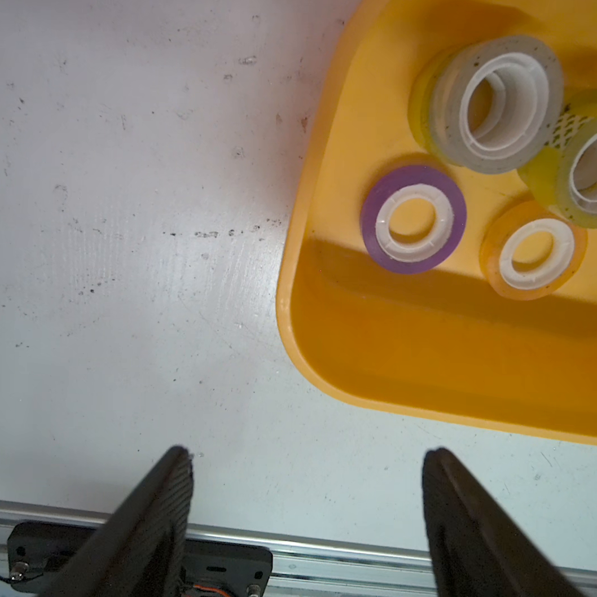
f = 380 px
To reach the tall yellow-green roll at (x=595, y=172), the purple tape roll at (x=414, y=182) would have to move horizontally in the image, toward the right.
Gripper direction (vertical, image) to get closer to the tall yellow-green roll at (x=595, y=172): up.
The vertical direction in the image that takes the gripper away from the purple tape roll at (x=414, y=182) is down.
